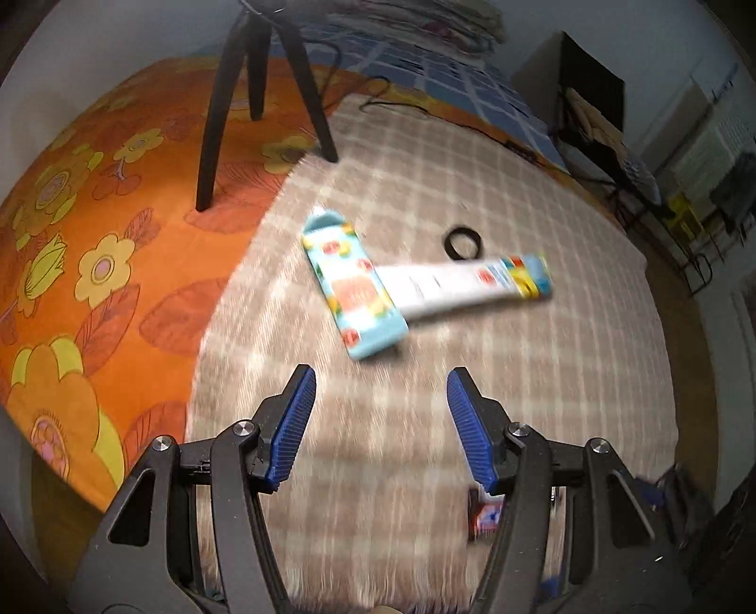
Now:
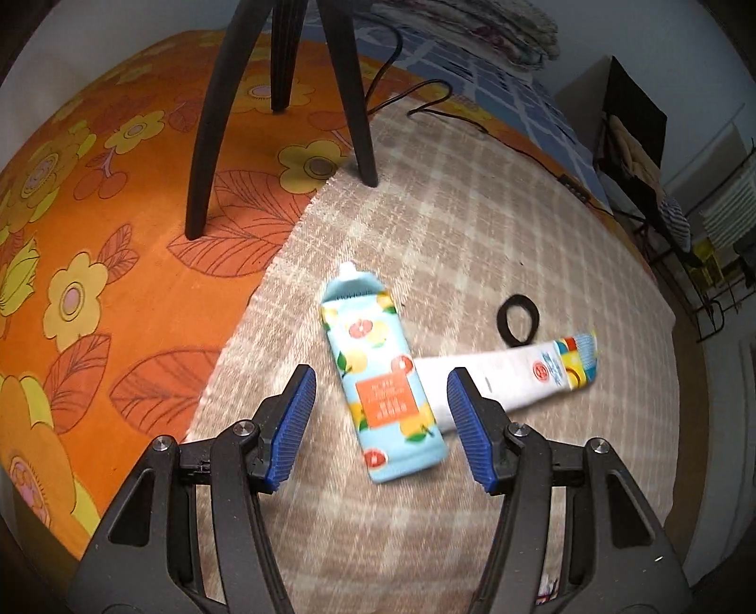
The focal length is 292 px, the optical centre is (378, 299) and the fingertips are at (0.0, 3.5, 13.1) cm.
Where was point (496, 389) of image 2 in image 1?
[445, 287]
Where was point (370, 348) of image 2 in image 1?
[339, 258]
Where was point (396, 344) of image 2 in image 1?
[358, 254]
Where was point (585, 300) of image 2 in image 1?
[535, 236]
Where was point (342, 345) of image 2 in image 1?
[319, 259]
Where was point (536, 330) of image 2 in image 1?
[481, 251]
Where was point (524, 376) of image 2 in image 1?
[471, 280]
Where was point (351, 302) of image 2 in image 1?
[323, 231]
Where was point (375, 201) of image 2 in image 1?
[337, 172]
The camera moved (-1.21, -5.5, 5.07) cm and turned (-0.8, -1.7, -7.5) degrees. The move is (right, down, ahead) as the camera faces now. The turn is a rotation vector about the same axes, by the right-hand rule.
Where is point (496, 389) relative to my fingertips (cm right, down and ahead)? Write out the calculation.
Match in image 1: (445, 287)
Lens distortion: too large to triangulate
Estimated depth ≈ 14.9 cm
Right of the camera ≈ 6.6 cm
Down from the camera ≈ 5.1 cm
From the fingertips = (right, down, depth) - fingertips = (6.6, 5.1, 14.9) - (0.0, 3.5, 13.1) = (6.6, 1.6, 1.8) cm
Is that point where the fingertips would close? no
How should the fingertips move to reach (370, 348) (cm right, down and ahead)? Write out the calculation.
Match in image 1: (339, 258)
Lens distortion: small
Corrected for the turn = (339, 258) rotated by (0.8, 1.7, 7.5) degrees = (354, 250)
Parallax in y = 250 - 348 = -98 px
Pixels from centre = 250 - 299 = -49 px
Depth = (focal length × move down - pixels from centre × move ahead) / parallax = (292 × (-5.5) - (-49) × 5.07) / (-98) = (-1606 - (-248.43)) / (-98) = -1357.57 / (-98) = 13.9 cm
Right of the camera = (x - centre x) × depth / focal length = (370 - 378) × 13.9 / 292 = -0.4 cm
Down from the camera = (y - centre y) × depth / focal length = (348 - 299) × 13.9 / 292 = 2.3 cm
From the fingertips = (right, down, depth) - fingertips = (-0.4, 2.3, 13.9) - (0.0, 3.5, 13.1) = (-0.4, -1.2, 0.8) cm
Is that point where the fingertips would close? maybe
